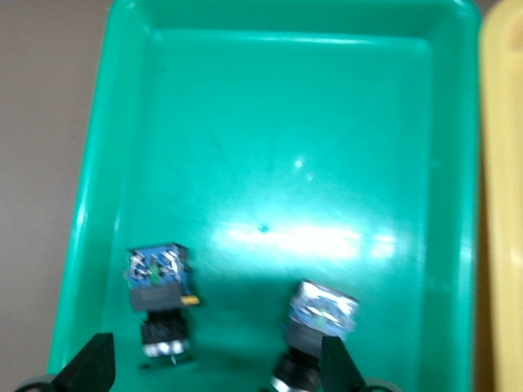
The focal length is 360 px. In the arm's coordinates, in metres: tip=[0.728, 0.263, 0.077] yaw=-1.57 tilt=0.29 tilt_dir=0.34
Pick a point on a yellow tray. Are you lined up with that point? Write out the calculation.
Yellow tray: at (507, 40)
Spot straight below the gripper: (238, 321)
Error right in the image ≈ 0.172 m
Error up in the image ≈ 0.172 m
Image right, in the arm's axes = (cos(yaw), sin(yaw)) = (cos(-1.57), sin(-1.57)) = (0.001, -1.000)
Image up, in the arm's axes = (-sin(yaw), cos(yaw)) = (1.000, 0.001)
Move = error right * image right + error up * image up = 0.172 * (0.001, -1.000) + 0.172 * (1.000, 0.001) = (0.172, -0.172) m
New position = tip + move = (0.728, 0.263) + (0.172, -0.172) = (0.900, 0.091) m
Length of the move = sqrt(0.172^2 + (-0.172)^2) = 0.243 m
Lined up (within 0.02 m)? 0.243 >= 0.02, so no
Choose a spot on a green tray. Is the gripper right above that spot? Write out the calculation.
Green tray: at (290, 136)
Spot straight below the gripper: (238, 321)
Error right in the image ≈ 0.038 m
Error up in the image ≈ 0.128 m
Image right, in the arm's axes = (cos(yaw), sin(yaw)) = (cos(-1.57), sin(-1.57)) = (0.001, -1.000)
Image up, in the arm's axes = (-sin(yaw), cos(yaw)) = (1.000, 0.001)
Move = error right * image right + error up * image up = 0.038 * (0.001, -1.000) + 0.128 * (1.000, 0.001) = (0.128, -0.038) m
New position = tip + move = (0.728, 0.263) + (0.128, -0.038) = (0.856, 0.225) m
Length of the move = sqrt(0.128^2 + (-0.038)^2) = 0.134 m
Lined up (within 0.02 m)? 0.134 >= 0.02, so no
